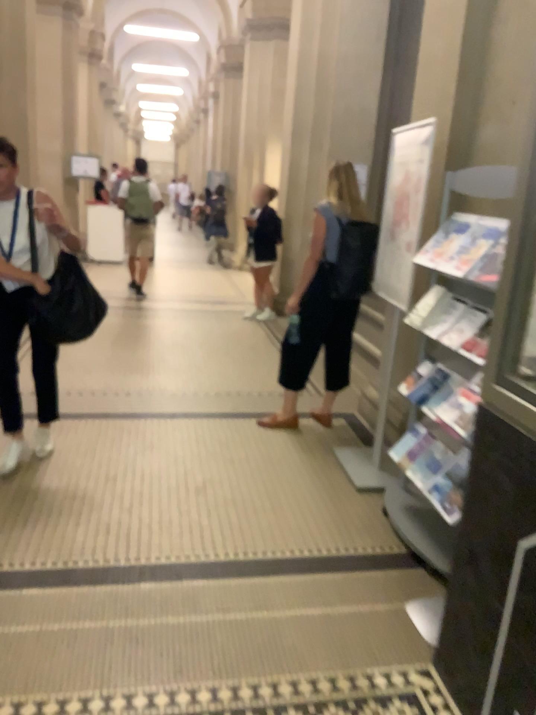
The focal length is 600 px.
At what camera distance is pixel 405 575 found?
2.44 meters

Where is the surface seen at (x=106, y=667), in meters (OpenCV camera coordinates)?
(-0.50, 0.98, 1.87)

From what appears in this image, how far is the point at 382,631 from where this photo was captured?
2.11m

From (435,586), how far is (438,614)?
197mm

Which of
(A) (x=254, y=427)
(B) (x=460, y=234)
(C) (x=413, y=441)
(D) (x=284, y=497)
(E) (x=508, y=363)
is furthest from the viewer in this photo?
(A) (x=254, y=427)

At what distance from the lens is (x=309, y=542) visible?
262 centimetres

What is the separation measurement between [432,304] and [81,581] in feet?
5.90

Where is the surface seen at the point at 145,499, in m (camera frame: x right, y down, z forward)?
(-0.58, 0.71, 2.86)

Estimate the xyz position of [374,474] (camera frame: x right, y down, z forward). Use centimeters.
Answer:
(57, 66, 319)

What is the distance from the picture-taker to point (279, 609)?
2.18m

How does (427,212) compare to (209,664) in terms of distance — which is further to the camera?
(427,212)

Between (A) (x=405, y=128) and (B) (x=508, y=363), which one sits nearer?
(B) (x=508, y=363)

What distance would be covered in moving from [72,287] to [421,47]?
2423 millimetres

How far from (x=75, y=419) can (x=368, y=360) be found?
86.6 inches

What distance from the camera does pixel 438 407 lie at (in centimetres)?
231

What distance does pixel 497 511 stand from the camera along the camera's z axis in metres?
1.64

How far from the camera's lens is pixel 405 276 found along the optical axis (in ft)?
9.50

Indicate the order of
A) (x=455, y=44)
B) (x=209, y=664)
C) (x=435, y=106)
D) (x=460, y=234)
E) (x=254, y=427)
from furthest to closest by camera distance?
(x=254, y=427) > (x=435, y=106) > (x=455, y=44) > (x=460, y=234) > (x=209, y=664)

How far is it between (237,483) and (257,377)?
182 centimetres

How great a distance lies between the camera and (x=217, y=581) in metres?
2.31

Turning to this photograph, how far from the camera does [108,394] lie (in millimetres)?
4250

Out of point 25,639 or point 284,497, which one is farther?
point 284,497

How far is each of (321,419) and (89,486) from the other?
1.60m
